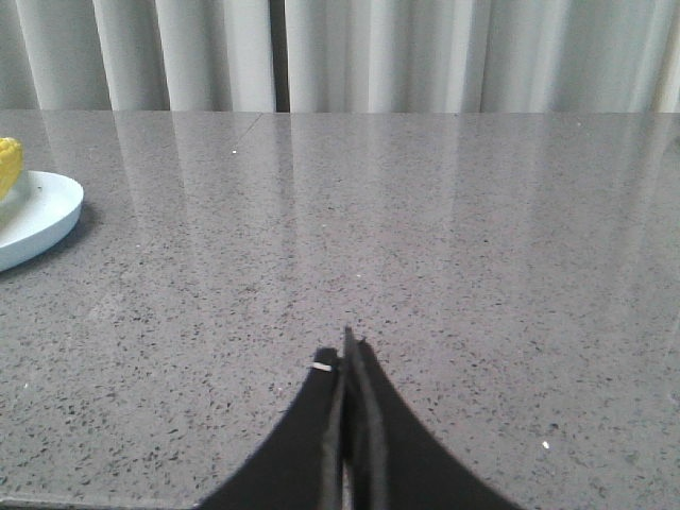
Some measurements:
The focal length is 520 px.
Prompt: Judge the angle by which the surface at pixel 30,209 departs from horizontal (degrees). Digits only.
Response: 7

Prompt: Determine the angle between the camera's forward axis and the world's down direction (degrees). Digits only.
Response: 62

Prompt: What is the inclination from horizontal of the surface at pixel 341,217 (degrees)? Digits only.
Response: 0

